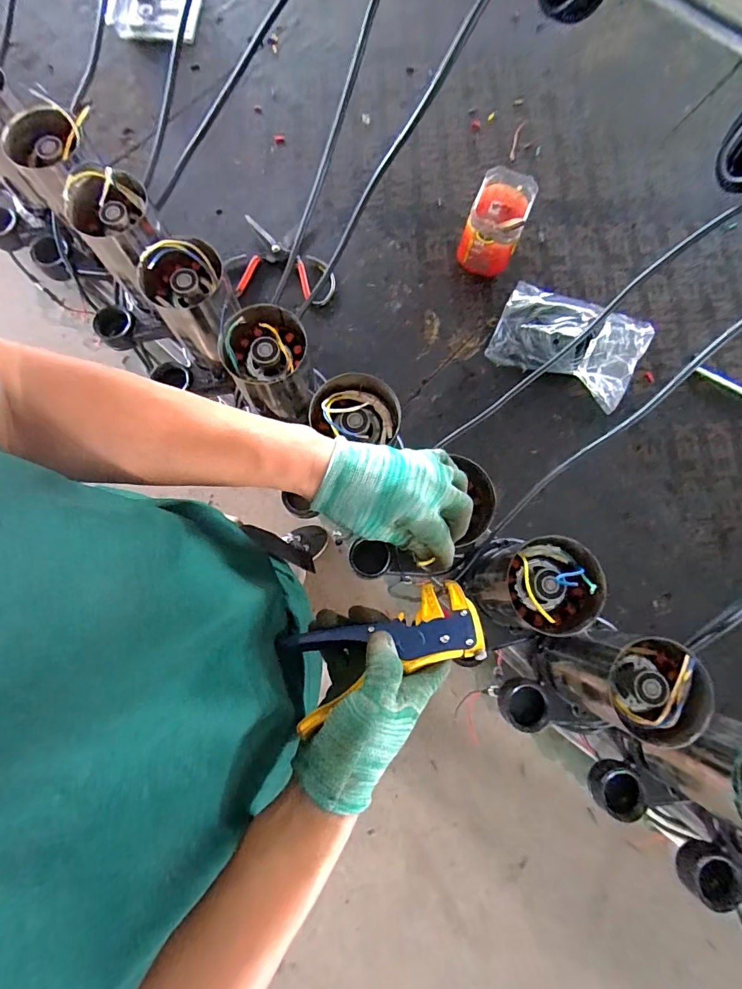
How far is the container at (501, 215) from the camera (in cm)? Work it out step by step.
Opposite edges: (516, 171), (474, 275)
Actual size ≈ 16.3 cm
Apparent size = √((516 - 474)² + (275 - 171)²) = 112 px
Focal length ≈ 450 px
Depth = focal length · actual size / apparent size = 450 · 16.3 / 112 = 65.5 cm
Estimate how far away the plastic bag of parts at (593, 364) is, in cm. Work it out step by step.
Opposite edges: (501, 313), (634, 373)
Actual size ≈ 20.9 cm
Apparent size = √((634 - 501)² + (373 - 313)²) = 146 px
Depth = focal length · actual size / apparent size = 450 · 20.9 / 146 = 64.4 cm
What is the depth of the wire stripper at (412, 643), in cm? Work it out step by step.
Opposite edges: (296, 729), (486, 643)
Actual size ≈ 17.9 cm
Apparent size = √((486 - 296)² + (729 - 643)²) = 209 px
Depth = focal length · actual size / apparent size = 450 · 17.9 / 209 = 38.5 cm
